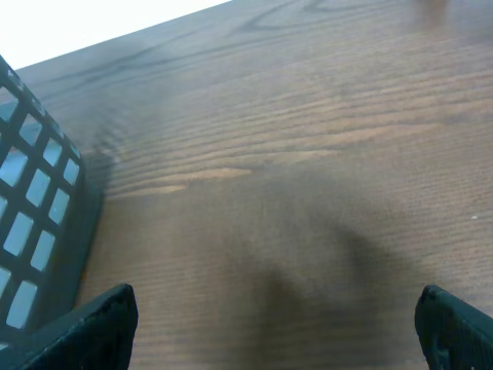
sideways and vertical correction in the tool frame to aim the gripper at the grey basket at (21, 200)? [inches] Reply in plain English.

It's 6.2 in left and 1.1 in down in the gripper's frame.

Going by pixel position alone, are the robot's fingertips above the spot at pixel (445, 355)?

Yes.

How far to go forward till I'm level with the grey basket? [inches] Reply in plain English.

Roughly 4.4 in ahead of the tips.

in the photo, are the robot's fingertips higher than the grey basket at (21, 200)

No.

